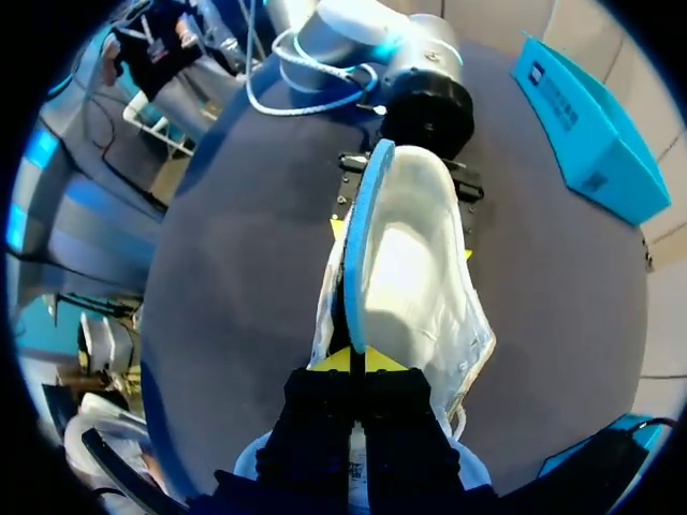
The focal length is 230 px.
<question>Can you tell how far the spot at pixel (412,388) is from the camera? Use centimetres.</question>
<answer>7.3 cm.</answer>
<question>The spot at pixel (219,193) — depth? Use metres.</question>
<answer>The depth is 0.264 m.</answer>
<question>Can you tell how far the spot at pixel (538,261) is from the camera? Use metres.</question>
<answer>The spot at pixel (538,261) sits about 0.207 m away.</answer>
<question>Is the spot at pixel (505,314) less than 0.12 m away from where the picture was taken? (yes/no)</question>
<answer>No</answer>
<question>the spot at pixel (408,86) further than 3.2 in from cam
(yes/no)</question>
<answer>Yes</answer>
